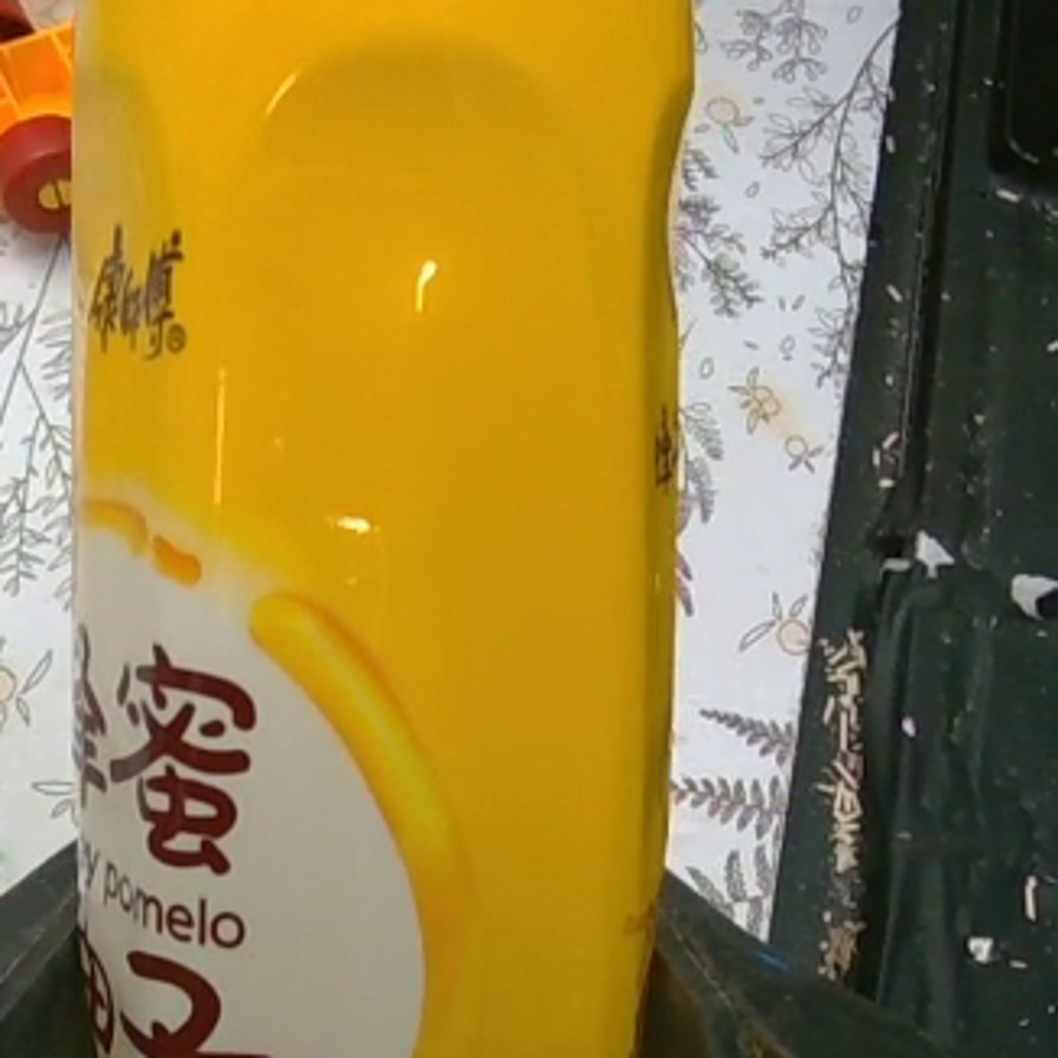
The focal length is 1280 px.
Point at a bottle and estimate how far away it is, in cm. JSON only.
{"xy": [378, 163], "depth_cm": 7.3}
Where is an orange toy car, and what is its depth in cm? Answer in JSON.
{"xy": [1, 69], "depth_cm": 32.0}
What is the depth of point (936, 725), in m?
0.300
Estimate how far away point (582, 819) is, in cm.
8.6
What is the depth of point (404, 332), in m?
0.074
